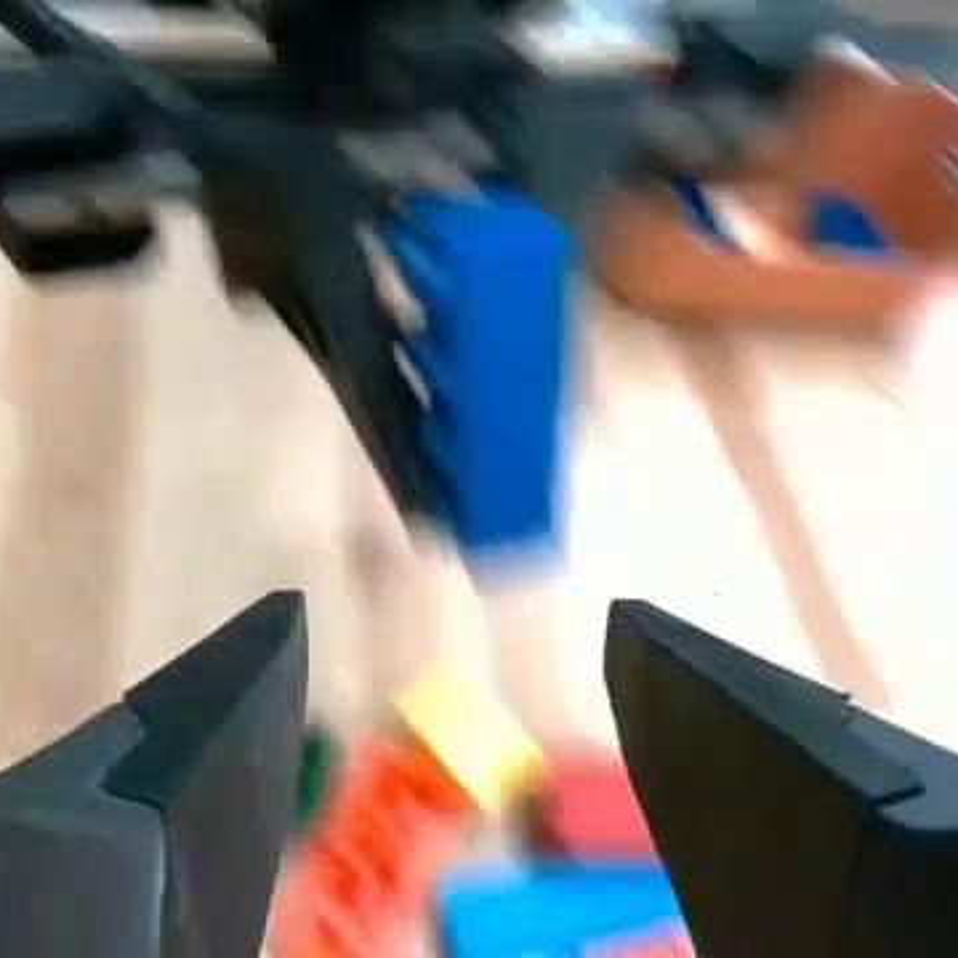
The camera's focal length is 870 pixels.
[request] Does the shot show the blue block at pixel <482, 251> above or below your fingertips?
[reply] above
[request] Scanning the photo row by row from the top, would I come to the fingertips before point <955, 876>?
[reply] yes
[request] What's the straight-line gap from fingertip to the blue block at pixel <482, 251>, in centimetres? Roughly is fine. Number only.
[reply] 7
